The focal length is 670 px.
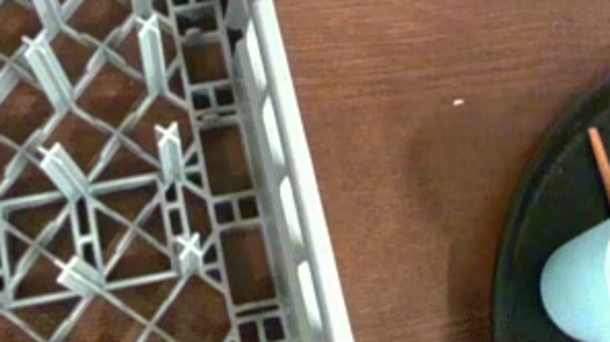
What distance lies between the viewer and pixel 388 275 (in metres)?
0.392

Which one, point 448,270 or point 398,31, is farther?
point 398,31

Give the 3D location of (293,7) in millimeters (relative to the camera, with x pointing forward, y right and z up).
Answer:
(428, -9, 103)

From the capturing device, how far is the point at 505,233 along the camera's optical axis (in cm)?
38.6

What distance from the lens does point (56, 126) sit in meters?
0.374

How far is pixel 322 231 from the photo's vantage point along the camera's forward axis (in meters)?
0.286

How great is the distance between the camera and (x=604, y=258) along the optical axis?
1.063ft

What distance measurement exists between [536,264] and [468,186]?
5.9 cm

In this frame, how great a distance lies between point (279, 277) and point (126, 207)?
9.3cm

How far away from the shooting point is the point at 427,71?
1.407 ft

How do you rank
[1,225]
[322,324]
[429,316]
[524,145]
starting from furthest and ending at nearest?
[524,145] → [429,316] → [1,225] → [322,324]

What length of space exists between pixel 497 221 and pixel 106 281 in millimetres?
229

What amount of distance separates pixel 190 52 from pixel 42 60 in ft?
0.326

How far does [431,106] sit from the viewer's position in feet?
1.389

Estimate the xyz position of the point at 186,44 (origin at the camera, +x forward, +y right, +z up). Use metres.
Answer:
(0.396, -0.071, 0.076)

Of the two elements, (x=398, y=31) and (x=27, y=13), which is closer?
(x=27, y=13)

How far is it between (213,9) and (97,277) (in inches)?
6.80

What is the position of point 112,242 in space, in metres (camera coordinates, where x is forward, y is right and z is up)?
(0.360, -0.107, -0.039)

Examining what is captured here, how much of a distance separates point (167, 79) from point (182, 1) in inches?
2.26

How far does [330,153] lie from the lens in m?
0.406

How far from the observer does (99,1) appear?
15.66 inches

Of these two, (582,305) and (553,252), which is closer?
(582,305)

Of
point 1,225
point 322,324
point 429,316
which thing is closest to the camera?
point 322,324
